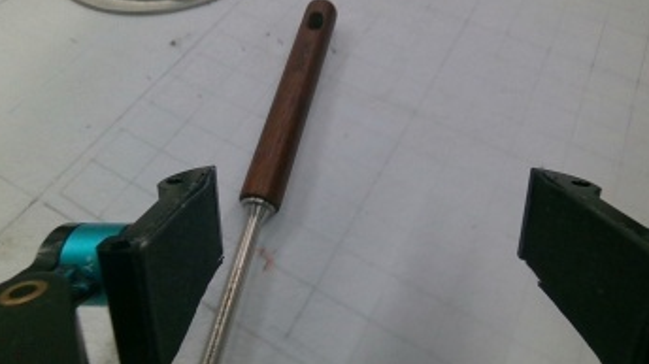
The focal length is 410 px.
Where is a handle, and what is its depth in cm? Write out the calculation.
Location: (266, 174)
Opposite edges: (276, 97), (308, 107)
Size in the image = sqrt((308 - 276)**2 + (107 - 97)**2) = 34 px
Actual size ~ 1.5 cm
Distance from the camera = focal length * actual size / size in the image = 410 * 1.5 / 34 = 18.1 cm
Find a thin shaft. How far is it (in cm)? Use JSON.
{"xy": [259, 208], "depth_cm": 16.2}
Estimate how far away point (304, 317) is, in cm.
15.1
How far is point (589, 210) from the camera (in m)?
0.072
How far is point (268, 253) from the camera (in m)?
0.164
